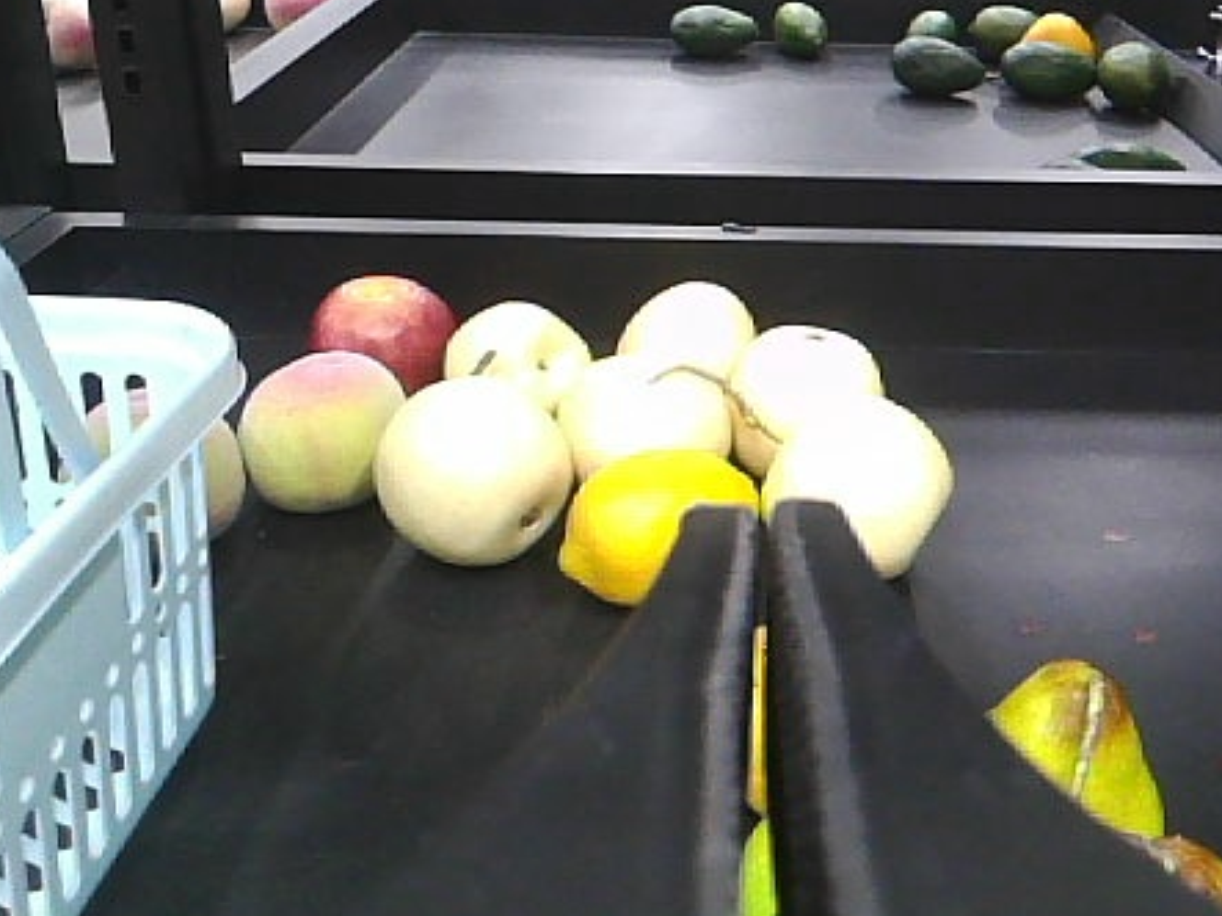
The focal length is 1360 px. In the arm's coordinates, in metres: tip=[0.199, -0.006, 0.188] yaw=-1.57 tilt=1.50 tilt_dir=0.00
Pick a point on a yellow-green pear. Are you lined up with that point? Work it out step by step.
Yellow-green pear: at (1066, 718)
Spot straight below the gripper: below the image
Offset right in the image ≈ 0.108 m
Offset up in the image ≈ 0.215 m
Image right, in the arm's axes = (cos(yaw), sin(yaw)) = (cos(-1.57), sin(-1.57)) = (0.001, -1.000)
Image up, in the arm's axes = (-sin(yaw), cos(yaw)) = (1.000, 0.001)
Move = offset right * image right + offset up * image up = 0.108 * (0.001, -1.000) + 0.215 * (1.000, 0.001) = (0.215, -0.108) m
Target = tip + move = (0.199, -0.006) + (0.215, -0.108) = (0.414, -0.114) m
Length of the move = sqrt(0.215^2 + (-0.108)^2) = 0.241 m
Lined up (within 0.02 m)? 0.241 >= 0.02, so no
